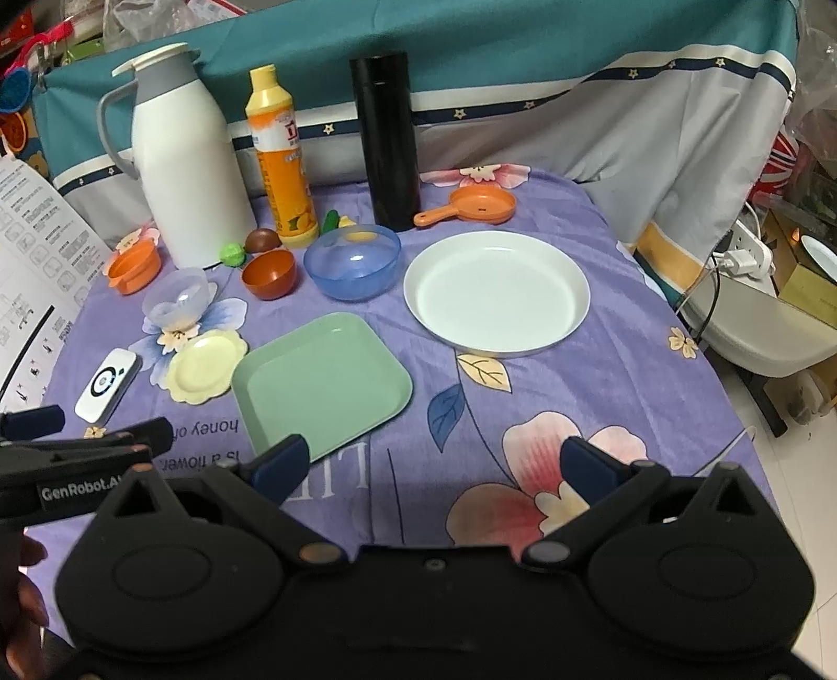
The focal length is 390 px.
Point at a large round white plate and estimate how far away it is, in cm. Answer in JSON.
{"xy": [497, 293], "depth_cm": 39.7}
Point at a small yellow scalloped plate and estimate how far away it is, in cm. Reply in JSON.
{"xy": [205, 369], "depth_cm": 34.6}
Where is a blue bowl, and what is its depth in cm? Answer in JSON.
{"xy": [352, 262], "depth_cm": 44.8}
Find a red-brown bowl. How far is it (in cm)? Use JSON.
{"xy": [270, 273], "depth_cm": 42.1}
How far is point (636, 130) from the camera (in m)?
0.478
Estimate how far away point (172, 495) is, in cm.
6.2
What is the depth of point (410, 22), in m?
0.331
